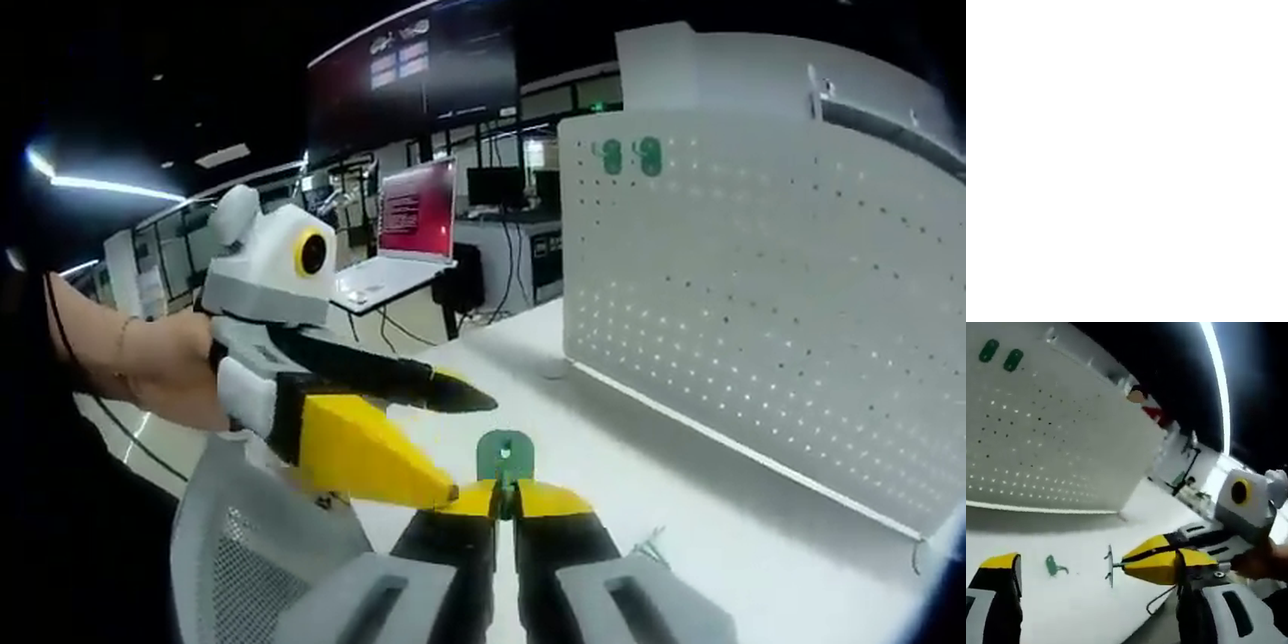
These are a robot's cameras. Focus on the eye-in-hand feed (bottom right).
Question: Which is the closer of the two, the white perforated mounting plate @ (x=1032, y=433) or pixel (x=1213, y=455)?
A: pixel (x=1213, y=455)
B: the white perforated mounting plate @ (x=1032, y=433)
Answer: B: the white perforated mounting plate @ (x=1032, y=433)

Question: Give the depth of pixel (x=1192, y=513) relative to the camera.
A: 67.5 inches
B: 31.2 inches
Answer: A: 67.5 inches

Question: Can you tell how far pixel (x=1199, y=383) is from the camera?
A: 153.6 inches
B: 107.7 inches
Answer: B: 107.7 inches

